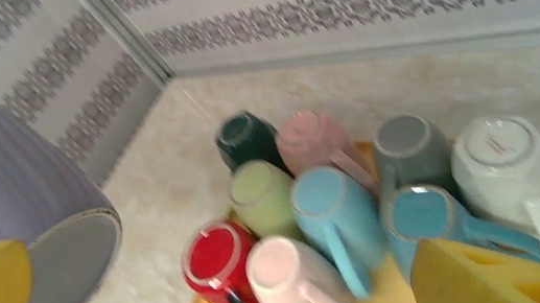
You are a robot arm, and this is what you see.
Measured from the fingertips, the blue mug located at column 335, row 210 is 309 mm away.
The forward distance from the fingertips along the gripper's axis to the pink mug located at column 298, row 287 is 181 mm.
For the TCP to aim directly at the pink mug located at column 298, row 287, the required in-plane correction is 69 mm right and 225 mm down.
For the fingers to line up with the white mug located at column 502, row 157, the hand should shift 221 mm right.
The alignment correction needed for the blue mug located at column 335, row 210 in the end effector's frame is 108 mm right and 179 mm down.
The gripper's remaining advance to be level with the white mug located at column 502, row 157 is 196 mm.
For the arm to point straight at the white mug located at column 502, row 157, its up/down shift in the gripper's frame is 101 mm down.
